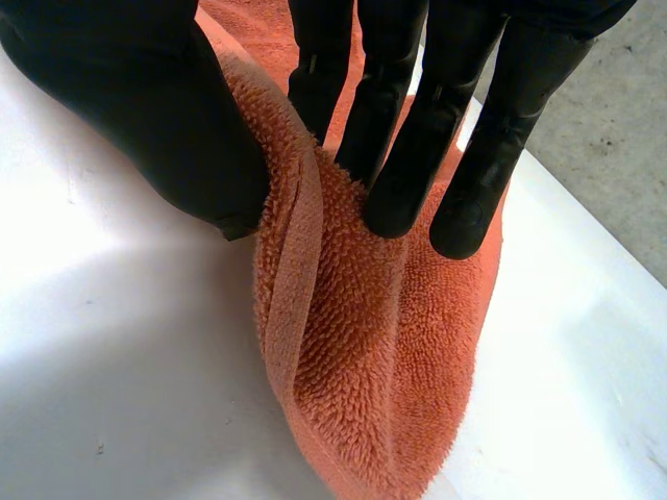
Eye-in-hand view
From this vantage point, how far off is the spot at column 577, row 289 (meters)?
Roughly 0.361 meters

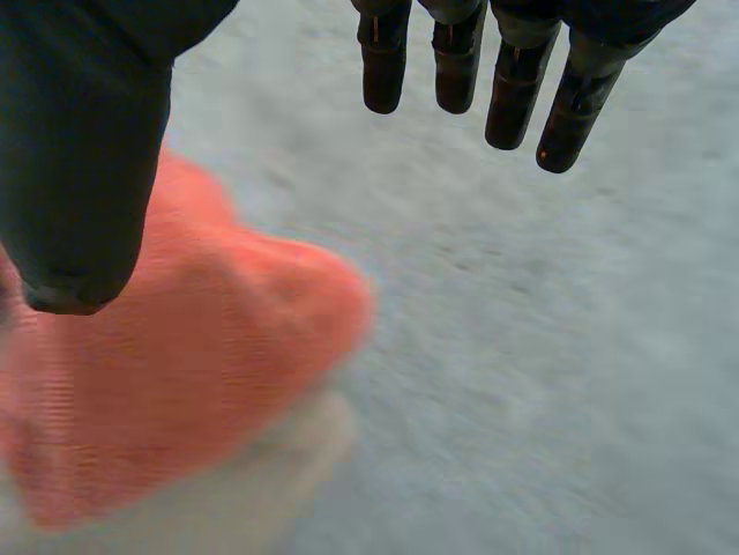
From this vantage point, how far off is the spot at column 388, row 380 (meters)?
Roughly 0.569 meters

